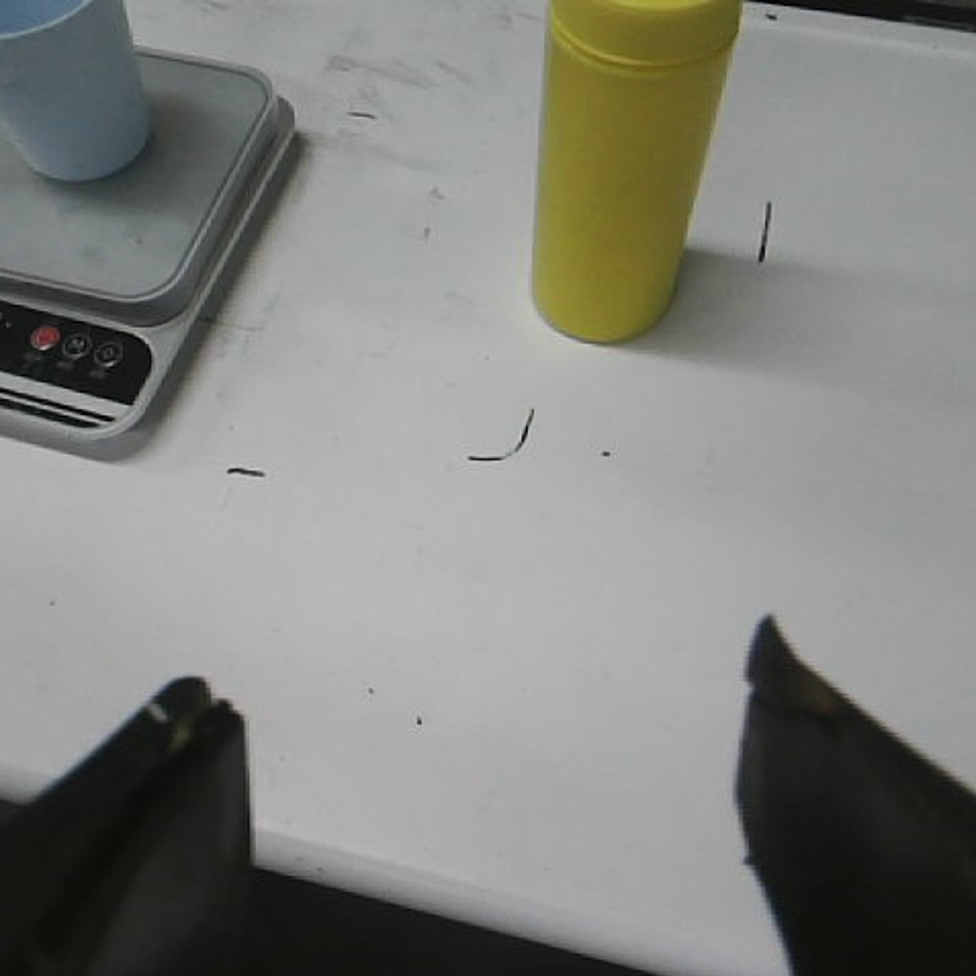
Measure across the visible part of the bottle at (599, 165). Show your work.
Real size ≈ 5.9 cm
Edge pixels: (539, 161), (701, 173)
Apparent size = √((701 - 539)² + (173 - 161)²) = 162 px
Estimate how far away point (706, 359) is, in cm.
43.6
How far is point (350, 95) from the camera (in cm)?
52.2
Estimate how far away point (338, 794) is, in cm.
34.7
